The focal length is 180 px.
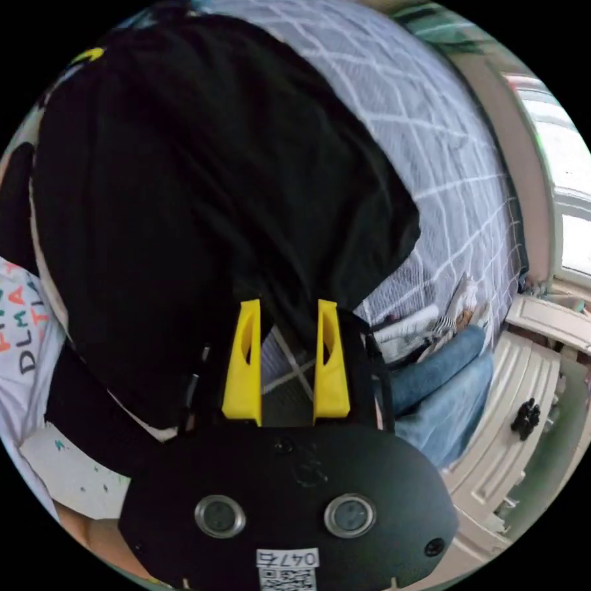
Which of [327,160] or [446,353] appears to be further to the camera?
[327,160]

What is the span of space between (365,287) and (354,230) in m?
0.09

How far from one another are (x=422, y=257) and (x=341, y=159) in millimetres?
233

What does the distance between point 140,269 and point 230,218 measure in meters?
0.12

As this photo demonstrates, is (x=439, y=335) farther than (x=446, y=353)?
Yes

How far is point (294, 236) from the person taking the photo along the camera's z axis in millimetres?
220

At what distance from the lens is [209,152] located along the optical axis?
0.523 feet

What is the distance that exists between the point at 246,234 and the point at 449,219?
452mm

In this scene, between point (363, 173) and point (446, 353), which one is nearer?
point (446, 353)

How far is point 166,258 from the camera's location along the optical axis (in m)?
0.17

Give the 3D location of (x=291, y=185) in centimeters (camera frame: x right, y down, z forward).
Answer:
(-0.5, -13.6, 20.3)

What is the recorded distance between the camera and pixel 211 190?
17.5cm

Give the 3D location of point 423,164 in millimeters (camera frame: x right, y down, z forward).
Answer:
(267, -280, 271)

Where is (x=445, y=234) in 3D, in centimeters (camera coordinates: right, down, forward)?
(33.8, -14.1, 32.0)

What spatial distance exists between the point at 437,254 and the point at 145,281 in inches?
19.78

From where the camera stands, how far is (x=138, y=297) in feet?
0.54

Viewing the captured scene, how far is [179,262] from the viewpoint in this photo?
0.18m

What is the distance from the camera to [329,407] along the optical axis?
59 mm

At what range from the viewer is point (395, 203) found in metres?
0.26

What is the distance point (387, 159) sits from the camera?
24.1 cm

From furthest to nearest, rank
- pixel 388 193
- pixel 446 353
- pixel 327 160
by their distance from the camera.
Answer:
pixel 388 193 > pixel 327 160 > pixel 446 353

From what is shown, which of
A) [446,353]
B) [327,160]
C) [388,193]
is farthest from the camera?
[388,193]

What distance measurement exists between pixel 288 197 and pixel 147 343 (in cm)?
25.0
